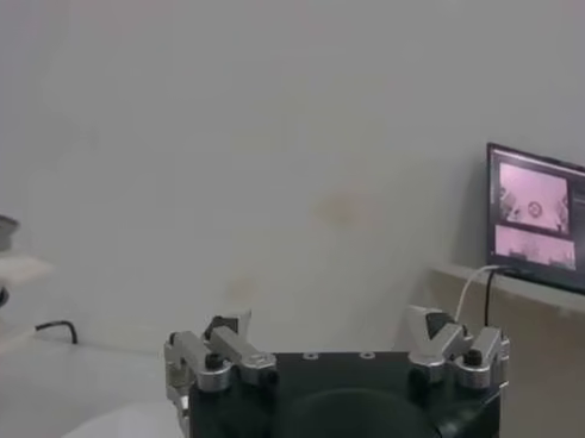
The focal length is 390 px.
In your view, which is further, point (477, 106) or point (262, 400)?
point (477, 106)

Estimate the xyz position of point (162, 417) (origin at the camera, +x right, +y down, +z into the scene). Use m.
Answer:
(-0.154, 0.236, 0.469)

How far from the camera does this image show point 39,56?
0.696 m

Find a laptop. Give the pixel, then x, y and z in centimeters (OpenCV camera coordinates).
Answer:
(565,227), at (54.3, 1.8, 74.8)

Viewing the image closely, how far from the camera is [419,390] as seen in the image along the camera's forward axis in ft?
0.465

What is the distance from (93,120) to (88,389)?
44.5 cm

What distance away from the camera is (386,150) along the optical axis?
76.4 cm

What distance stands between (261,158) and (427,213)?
343 millimetres

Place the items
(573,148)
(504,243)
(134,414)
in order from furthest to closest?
(573,148)
(504,243)
(134,414)

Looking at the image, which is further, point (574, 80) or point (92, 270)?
point (574, 80)

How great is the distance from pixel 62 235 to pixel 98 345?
203 millimetres

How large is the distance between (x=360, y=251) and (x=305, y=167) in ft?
0.636

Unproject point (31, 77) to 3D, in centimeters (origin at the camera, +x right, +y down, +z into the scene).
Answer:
(-44.6, -24.2, 69.4)

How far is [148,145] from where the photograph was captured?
71.8 cm

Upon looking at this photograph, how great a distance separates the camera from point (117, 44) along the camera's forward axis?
712 millimetres

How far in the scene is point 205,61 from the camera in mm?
729

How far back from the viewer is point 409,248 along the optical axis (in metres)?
0.767

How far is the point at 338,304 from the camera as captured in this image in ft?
2.474
